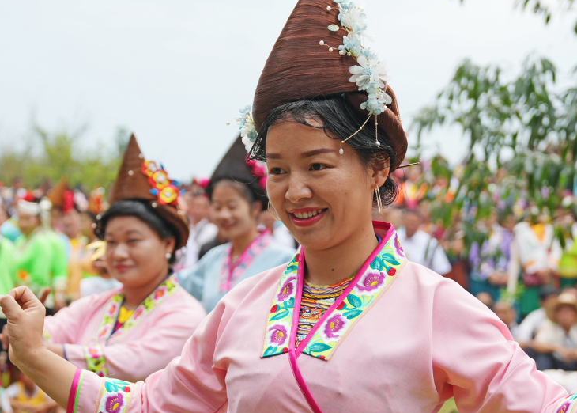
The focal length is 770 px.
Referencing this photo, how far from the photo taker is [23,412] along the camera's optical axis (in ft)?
21.9

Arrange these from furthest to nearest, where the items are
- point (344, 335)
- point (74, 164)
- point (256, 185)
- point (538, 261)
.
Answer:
point (74, 164) > point (538, 261) > point (256, 185) > point (344, 335)

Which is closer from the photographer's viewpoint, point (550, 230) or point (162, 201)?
point (162, 201)

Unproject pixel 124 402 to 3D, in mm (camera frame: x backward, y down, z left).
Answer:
(-1933, 491, 412)

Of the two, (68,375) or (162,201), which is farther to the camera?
(162,201)

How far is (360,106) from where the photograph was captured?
5.87 feet

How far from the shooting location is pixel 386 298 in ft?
5.75

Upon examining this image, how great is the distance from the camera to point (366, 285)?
1792mm

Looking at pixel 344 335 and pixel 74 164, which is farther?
pixel 74 164

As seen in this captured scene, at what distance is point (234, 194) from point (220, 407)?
2.24 m

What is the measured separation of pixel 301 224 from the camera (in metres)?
1.78

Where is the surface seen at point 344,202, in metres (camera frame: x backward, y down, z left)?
(-1.76, -0.01, -0.13)

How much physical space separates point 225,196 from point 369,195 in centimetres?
236

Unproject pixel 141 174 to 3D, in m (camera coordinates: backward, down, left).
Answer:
(-3.30, -0.14, 0.63)

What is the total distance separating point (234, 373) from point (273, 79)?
2.28 feet

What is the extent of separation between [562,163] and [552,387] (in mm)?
2495

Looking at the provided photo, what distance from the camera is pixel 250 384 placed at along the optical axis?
1.70 m

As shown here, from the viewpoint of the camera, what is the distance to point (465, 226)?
4513 mm

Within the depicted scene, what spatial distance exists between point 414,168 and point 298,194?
968 cm

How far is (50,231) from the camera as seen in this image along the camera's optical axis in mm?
7701

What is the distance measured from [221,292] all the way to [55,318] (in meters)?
1.10

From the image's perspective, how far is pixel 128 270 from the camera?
3062 mm

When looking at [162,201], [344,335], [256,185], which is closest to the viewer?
[344,335]
